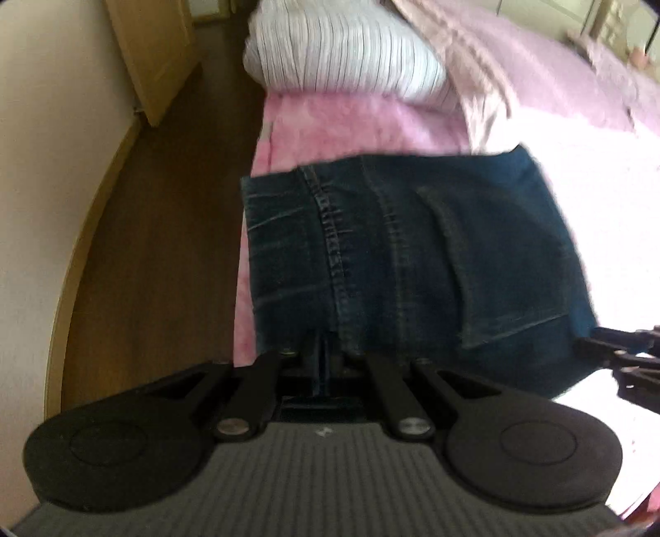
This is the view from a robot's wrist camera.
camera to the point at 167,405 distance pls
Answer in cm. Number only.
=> 6
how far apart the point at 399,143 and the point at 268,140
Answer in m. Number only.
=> 0.20
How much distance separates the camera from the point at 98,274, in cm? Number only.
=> 88
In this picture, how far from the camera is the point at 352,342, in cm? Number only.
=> 15
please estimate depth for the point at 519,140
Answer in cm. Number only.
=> 41
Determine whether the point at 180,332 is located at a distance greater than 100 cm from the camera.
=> No.
